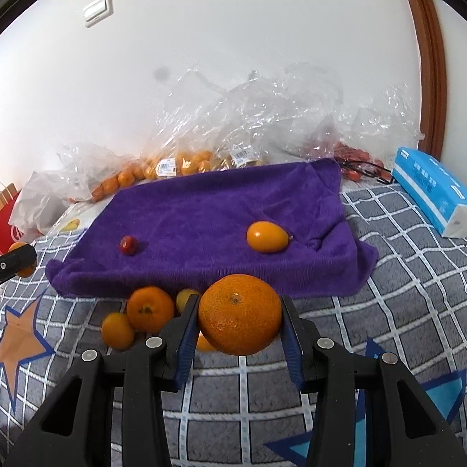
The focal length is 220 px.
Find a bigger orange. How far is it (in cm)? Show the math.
Location: (240, 308)
Edges: (198, 315), (281, 315)
Size in pixels = 281 − 198 = 83 px
Real size ≈ 3.8 cm
Depth = focal length × real size / size in pixels = 220 × 3.8 / 83 = 10.1 cm
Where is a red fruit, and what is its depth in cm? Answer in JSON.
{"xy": [128, 244], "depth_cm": 25.0}
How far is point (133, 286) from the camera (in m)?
0.189
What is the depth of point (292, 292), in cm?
18.4
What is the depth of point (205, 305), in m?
0.099
